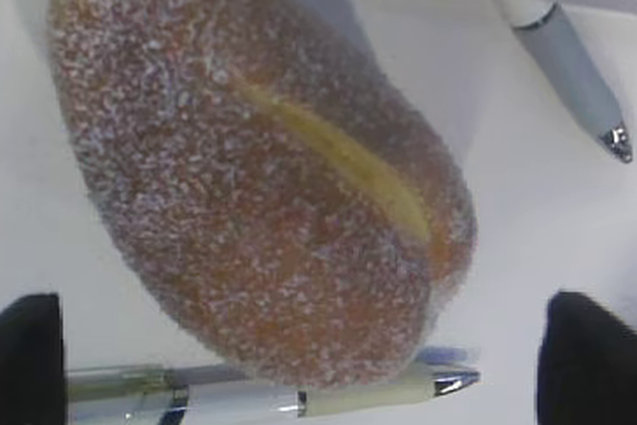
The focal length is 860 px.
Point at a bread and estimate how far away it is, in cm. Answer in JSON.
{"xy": [273, 191], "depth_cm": 14.2}
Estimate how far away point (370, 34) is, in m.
0.20
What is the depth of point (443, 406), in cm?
26.0
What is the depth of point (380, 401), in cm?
24.0
